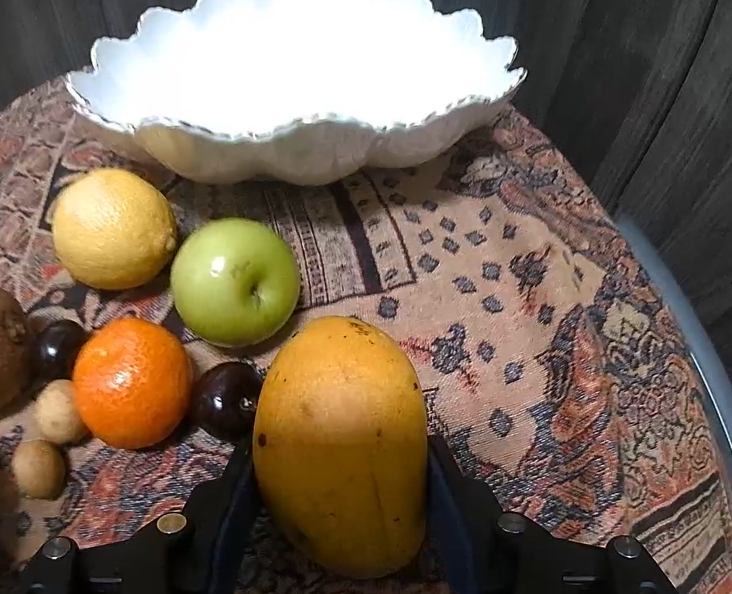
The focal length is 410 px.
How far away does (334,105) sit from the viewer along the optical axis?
25.7cm

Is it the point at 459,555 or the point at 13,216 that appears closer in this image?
the point at 459,555

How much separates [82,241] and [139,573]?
0.136 metres

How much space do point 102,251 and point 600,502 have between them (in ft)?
0.691

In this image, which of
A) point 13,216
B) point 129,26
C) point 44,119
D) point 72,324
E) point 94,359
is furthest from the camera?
point 129,26

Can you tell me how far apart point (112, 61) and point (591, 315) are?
1.124 feet

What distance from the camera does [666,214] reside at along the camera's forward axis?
0.874 feet

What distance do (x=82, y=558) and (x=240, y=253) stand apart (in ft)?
0.344

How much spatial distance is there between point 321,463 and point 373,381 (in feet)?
0.080

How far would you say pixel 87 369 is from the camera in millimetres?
111

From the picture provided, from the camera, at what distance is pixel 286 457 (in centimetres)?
9.2

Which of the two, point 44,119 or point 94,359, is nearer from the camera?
point 94,359

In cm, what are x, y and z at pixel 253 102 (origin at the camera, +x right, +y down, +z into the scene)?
(-7.7, -14.1, 25.9)

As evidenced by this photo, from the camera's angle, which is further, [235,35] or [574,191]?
[235,35]

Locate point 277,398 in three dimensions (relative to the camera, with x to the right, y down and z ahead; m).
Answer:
(-0.023, 0.026, 0.099)

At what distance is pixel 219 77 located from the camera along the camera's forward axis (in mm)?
274

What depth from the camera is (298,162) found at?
159 millimetres

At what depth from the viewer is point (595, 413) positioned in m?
0.131

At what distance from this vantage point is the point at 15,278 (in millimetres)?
165

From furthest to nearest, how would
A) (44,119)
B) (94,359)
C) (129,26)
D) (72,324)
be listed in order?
(129,26) → (44,119) → (72,324) → (94,359)

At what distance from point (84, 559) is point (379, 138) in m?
0.167

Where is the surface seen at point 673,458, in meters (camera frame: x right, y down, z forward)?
(0.145, 0.069, 0.137)

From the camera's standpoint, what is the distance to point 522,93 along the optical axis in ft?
1.269
